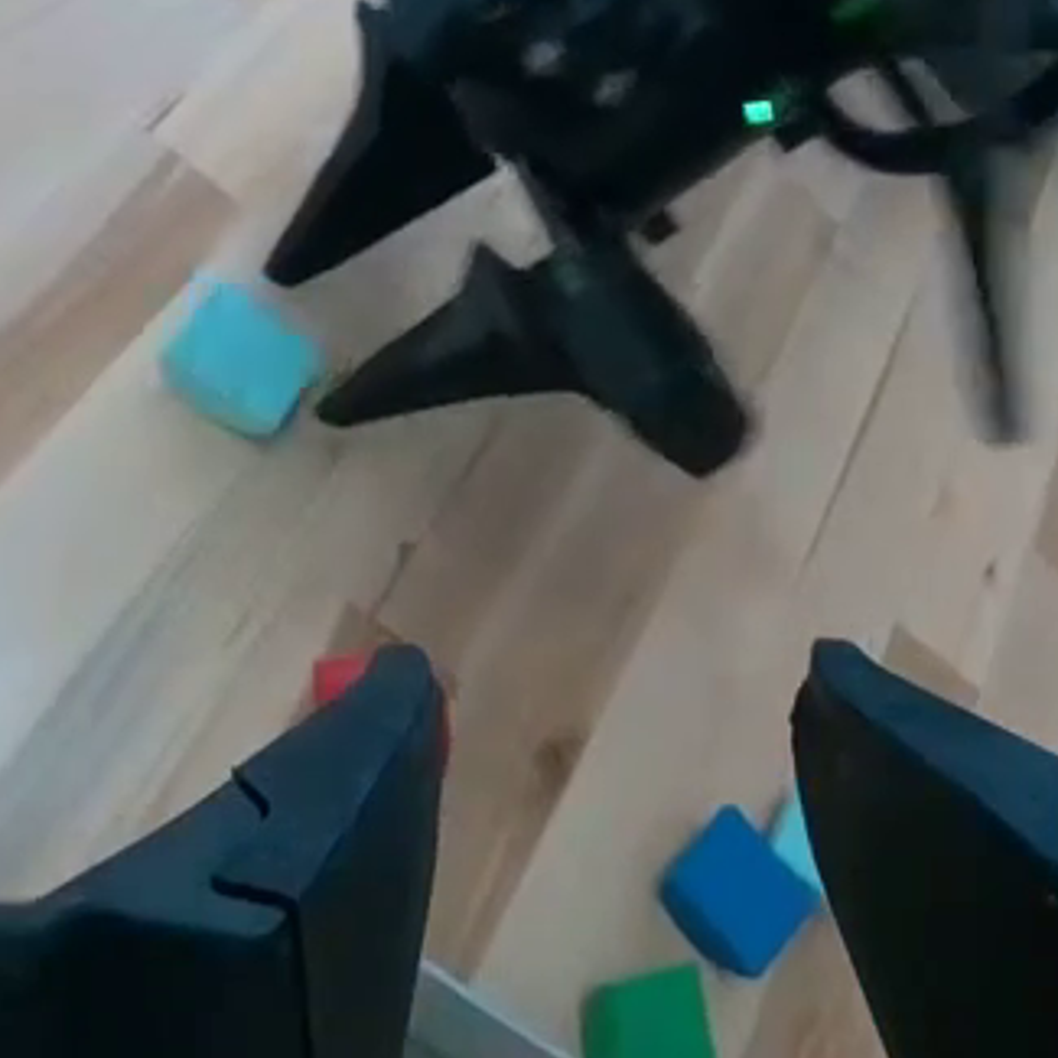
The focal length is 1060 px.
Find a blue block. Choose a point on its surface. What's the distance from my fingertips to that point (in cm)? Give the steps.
Where the fingertips would meet: pixel (615, 701), depth ~ 11.0 cm
Blue block: pixel (737, 896), depth ~ 30.3 cm
Ahead = object depth - fingertip depth = 30.3 - 11.0 = 19.3 cm
Right of the fingertips ~ 5.3 cm
Down from the fingertips ~ 9.0 cm
Total distance = sqrt(ahead**2 + right**2 + down**2) = sqrt(19.3**2 + 5.3**2 + 9.0**2) = 21.9 cm
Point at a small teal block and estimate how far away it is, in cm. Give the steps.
Position in the image: (242, 362)
Edge pixels: (187, 325), (296, 403)
Apparent size = sqrt((296 - 187)**2 + (403 - 325)**2) = 134 px
True size ~ 3.6 cm
Distance from the camera = focal length * true size / apparent size = 1060 * 3.6 / 134 = 28.5 cm
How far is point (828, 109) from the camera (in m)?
0.256
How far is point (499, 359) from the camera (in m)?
0.269
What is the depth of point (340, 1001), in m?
0.067
